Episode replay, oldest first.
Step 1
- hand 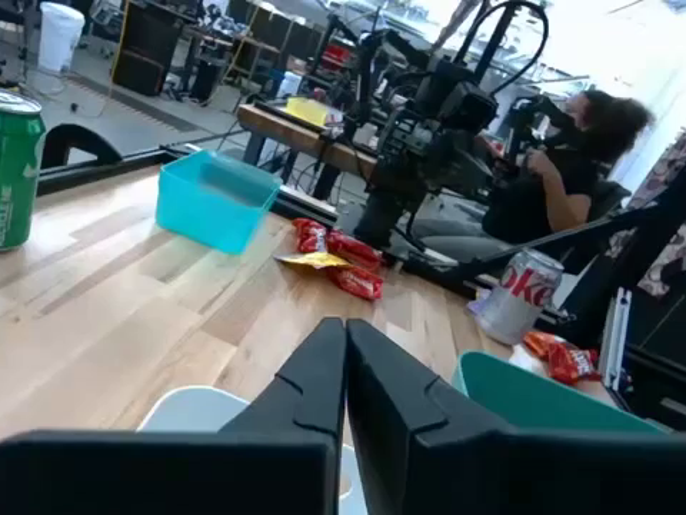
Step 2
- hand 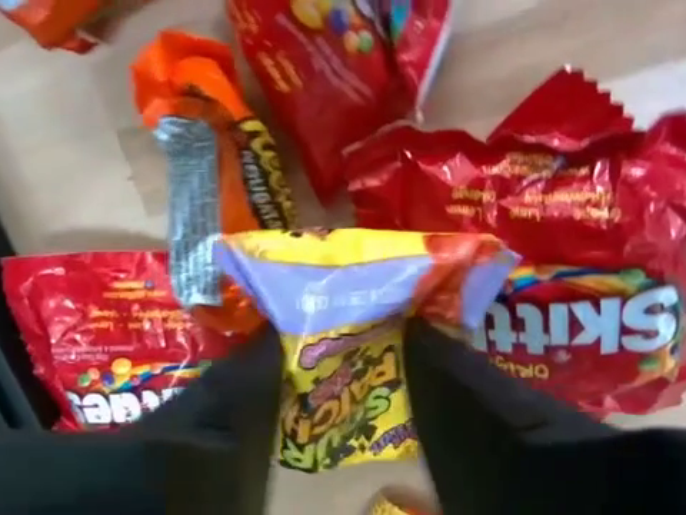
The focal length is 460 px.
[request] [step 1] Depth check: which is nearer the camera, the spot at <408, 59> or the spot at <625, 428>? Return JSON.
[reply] {"result": "spot at <625, 428>"}
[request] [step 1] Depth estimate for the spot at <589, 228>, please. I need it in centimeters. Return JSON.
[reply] {"result_cm": 70.2}
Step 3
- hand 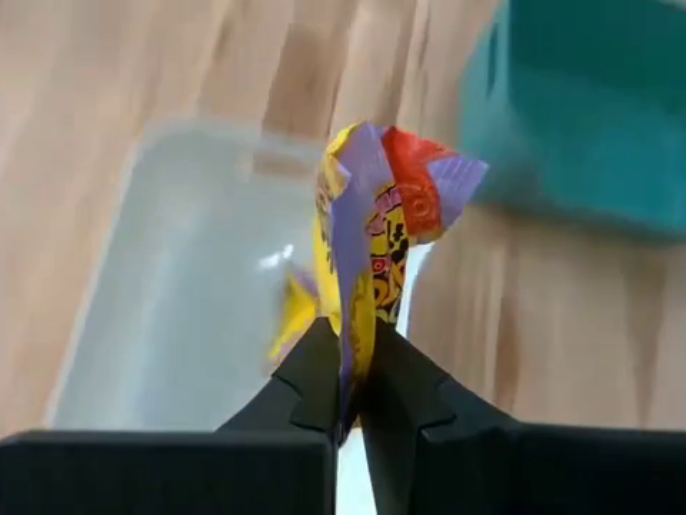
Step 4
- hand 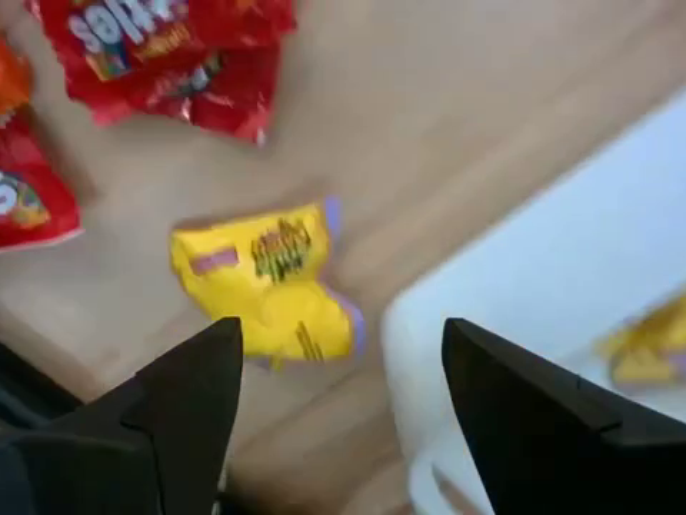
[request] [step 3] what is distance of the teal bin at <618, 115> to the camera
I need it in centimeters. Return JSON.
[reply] {"result_cm": 37.4}
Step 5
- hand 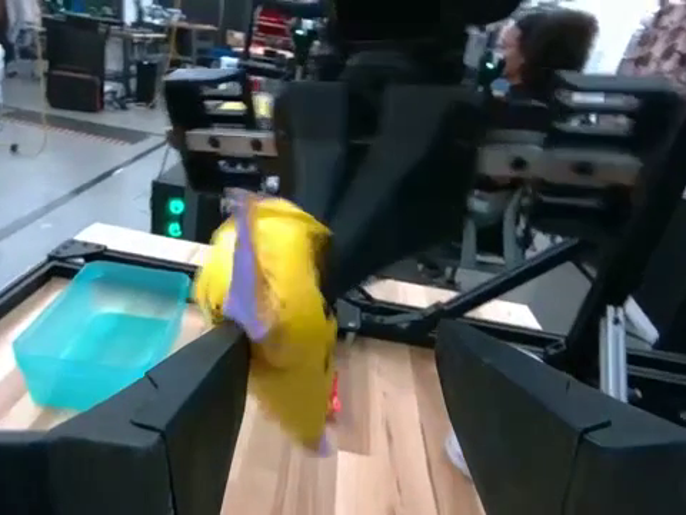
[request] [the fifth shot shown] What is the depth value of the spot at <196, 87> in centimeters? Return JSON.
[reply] {"result_cm": 19.3}
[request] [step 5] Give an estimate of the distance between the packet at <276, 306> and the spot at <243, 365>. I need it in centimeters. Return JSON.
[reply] {"result_cm": 1.5}
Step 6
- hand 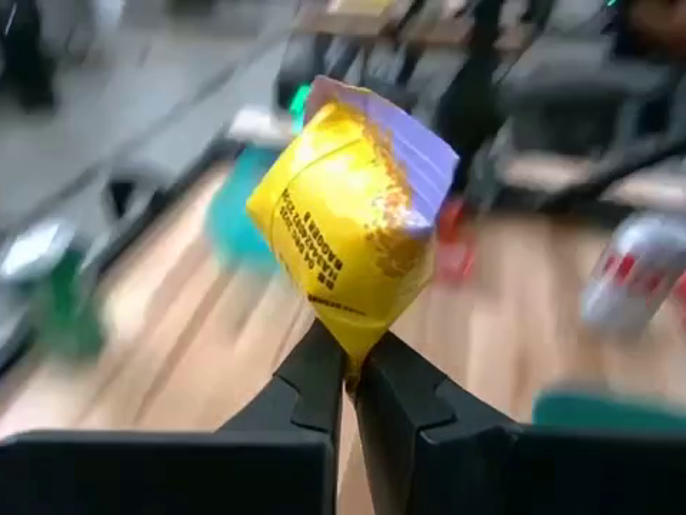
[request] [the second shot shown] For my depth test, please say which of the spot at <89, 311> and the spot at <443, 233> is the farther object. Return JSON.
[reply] {"result": "spot at <89, 311>"}
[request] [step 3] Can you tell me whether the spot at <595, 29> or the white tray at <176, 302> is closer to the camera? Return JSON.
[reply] {"result": "white tray at <176, 302>"}
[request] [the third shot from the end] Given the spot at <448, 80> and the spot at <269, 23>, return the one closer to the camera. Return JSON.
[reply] {"result": "spot at <269, 23>"}
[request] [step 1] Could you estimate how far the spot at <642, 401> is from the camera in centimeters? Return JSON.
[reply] {"result_cm": 76.3}
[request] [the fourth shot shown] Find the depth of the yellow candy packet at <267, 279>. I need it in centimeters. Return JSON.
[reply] {"result_cm": 17.7}
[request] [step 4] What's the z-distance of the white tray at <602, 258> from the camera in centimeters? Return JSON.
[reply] {"result_cm": 21.1}
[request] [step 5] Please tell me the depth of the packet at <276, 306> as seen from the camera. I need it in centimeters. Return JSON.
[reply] {"result_cm": 10.2}
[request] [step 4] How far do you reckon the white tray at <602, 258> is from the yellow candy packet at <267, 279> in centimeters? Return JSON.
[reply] {"result_cm": 14.6}
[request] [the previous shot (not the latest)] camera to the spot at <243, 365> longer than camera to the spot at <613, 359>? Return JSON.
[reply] {"result": false}
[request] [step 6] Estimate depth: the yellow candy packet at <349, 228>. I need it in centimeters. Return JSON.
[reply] {"result_cm": 8.3}
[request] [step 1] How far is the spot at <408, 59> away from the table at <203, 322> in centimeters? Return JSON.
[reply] {"result_cm": 47.2}
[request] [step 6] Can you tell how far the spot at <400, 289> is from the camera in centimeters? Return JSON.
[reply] {"result_cm": 8.5}
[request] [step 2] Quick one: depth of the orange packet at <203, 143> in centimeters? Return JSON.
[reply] {"result_cm": 9.6}
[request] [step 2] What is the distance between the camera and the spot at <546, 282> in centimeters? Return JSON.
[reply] {"result_cm": 9.4}
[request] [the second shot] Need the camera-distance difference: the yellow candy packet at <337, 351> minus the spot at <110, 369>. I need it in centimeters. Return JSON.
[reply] {"result_cm": -3.2}
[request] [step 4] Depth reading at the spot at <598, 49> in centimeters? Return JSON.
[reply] {"result_cm": 17.2}
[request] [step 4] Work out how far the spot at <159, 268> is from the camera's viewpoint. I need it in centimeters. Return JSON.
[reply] {"result_cm": 18.1}
